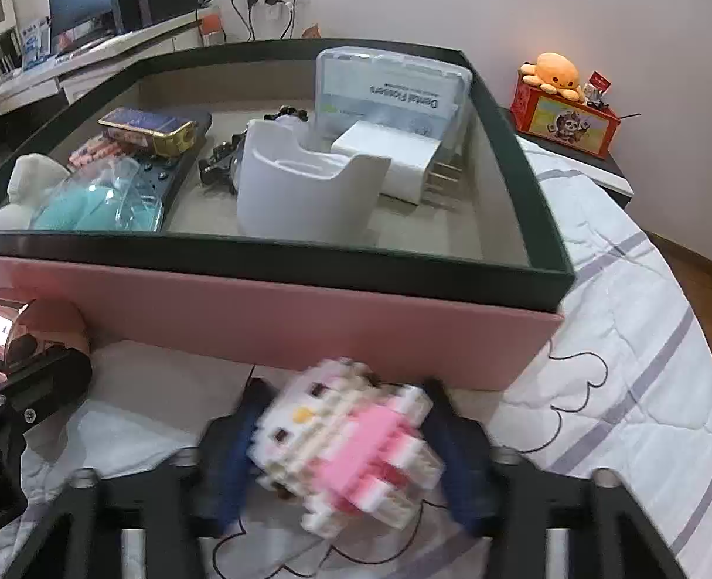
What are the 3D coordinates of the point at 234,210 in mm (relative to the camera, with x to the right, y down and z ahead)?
(-62, -41, 174)

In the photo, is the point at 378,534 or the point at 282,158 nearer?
the point at 378,534

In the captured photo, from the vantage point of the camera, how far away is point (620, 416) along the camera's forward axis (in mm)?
110

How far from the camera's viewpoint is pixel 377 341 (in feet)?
0.325

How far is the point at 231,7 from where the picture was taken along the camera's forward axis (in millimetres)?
980

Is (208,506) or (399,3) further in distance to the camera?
(399,3)

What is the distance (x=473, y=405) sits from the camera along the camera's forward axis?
0.116m

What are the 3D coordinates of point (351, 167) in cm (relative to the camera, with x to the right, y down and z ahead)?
(-0.1, -3.8, 10.7)

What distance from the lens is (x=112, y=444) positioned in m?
0.099

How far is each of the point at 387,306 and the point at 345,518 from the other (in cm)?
5.3

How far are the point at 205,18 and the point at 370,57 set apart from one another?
1247mm

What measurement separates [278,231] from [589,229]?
175mm

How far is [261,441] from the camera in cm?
8.9

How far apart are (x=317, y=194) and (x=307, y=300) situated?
1.55 inches

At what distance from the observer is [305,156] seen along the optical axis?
0.389 ft

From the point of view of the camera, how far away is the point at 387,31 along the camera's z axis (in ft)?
3.291

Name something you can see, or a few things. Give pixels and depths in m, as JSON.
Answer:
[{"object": "white holder", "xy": [303, 196], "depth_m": 0.112}, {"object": "dental flosser case", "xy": [391, 94], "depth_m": 0.181}]

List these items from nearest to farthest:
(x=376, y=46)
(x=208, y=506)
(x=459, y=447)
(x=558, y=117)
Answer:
(x=208, y=506) < (x=459, y=447) < (x=376, y=46) < (x=558, y=117)
